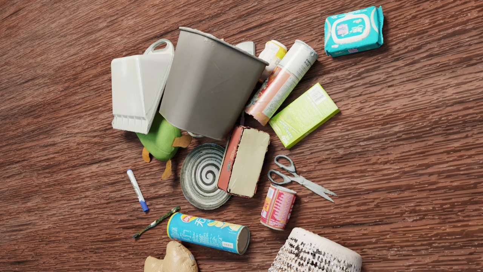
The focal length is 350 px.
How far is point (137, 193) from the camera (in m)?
1.042
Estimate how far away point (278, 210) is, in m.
0.786
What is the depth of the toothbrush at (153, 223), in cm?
100.2
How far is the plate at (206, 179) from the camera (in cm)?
94.2
